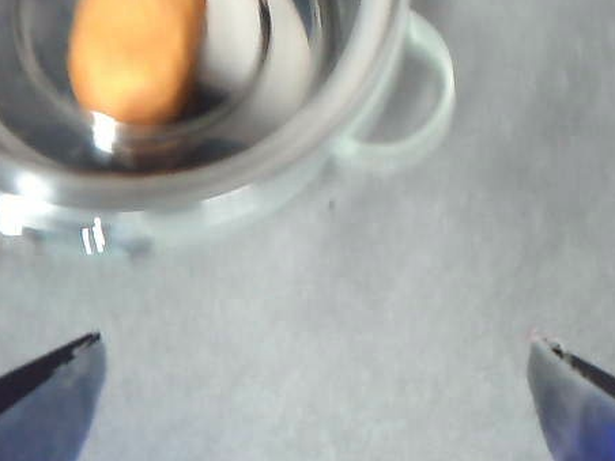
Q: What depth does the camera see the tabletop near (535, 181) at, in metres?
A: 0.413 m
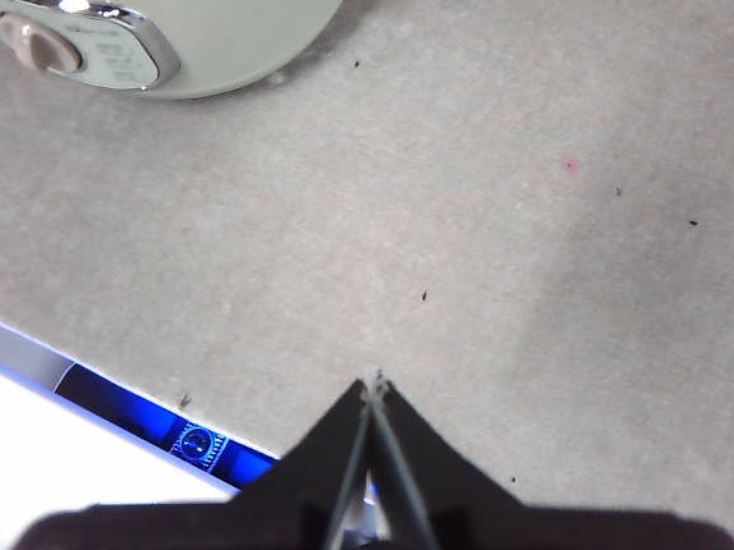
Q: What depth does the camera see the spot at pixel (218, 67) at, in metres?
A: 0.341 m
